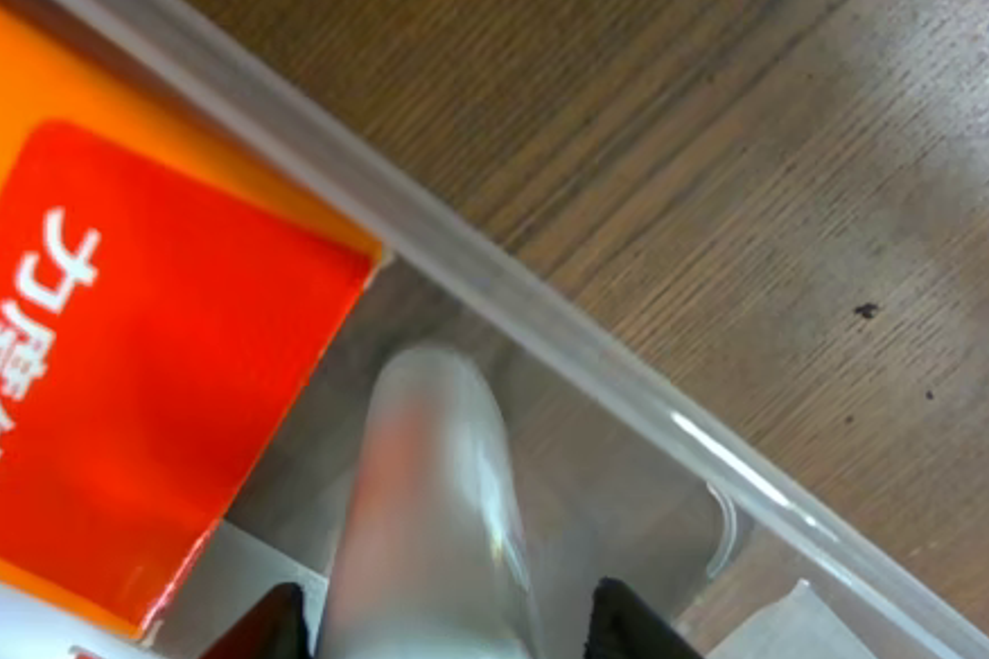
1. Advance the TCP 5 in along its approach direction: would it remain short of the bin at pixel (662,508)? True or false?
false
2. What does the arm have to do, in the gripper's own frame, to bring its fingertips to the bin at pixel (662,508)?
right 57 mm, down 54 mm, forward 93 mm
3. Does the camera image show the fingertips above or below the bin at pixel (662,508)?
below
